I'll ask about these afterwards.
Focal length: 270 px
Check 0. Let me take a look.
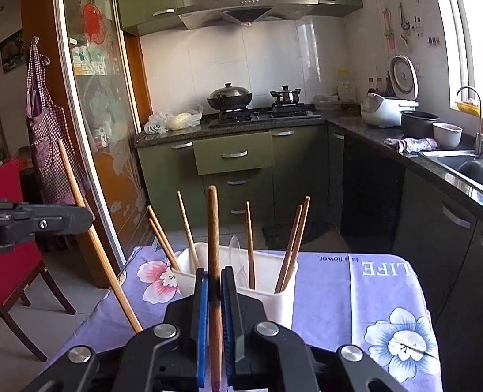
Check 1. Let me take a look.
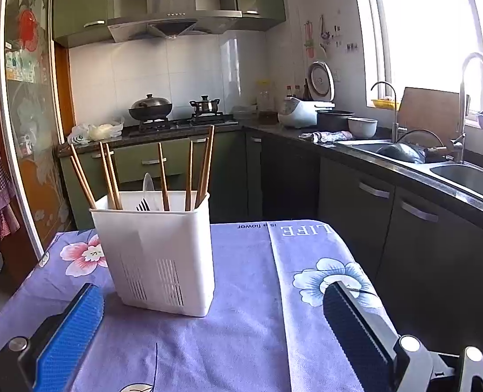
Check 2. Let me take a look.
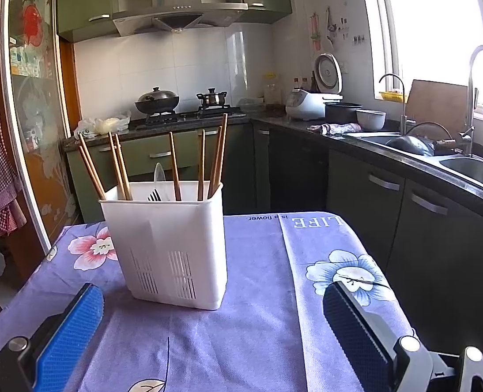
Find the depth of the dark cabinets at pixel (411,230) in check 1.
I'd estimate 63 cm.

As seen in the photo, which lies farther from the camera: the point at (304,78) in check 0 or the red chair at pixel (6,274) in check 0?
The point at (304,78) in check 0 is further.

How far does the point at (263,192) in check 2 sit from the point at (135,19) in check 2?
About 151 cm, straight-line.

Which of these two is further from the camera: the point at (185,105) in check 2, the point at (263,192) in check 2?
I'd go with the point at (185,105) in check 2.

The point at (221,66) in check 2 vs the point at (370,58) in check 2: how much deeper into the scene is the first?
Around 83 cm deeper.

